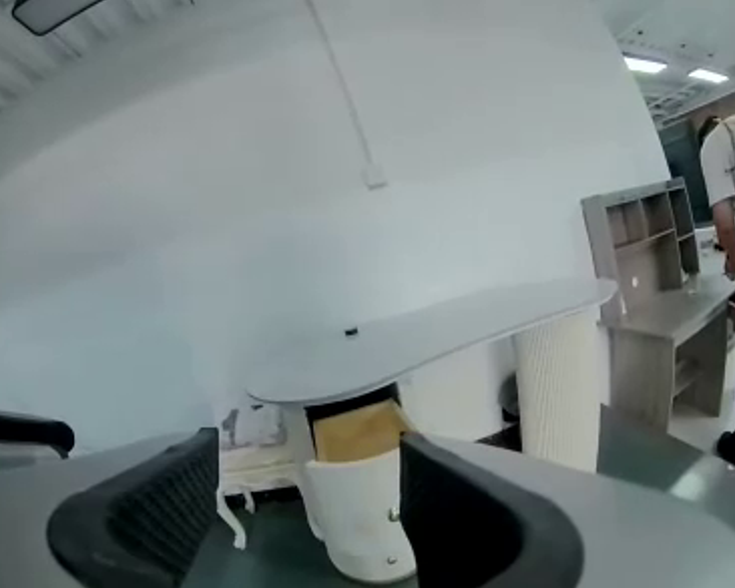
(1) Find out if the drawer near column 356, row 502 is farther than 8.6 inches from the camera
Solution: Yes.
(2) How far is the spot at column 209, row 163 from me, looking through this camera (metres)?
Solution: 1.118
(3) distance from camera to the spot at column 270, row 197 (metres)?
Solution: 1.168
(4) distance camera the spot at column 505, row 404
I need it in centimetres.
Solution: 131.3
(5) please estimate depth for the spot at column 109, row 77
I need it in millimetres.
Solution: 996
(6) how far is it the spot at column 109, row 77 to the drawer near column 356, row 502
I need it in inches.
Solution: 80.7
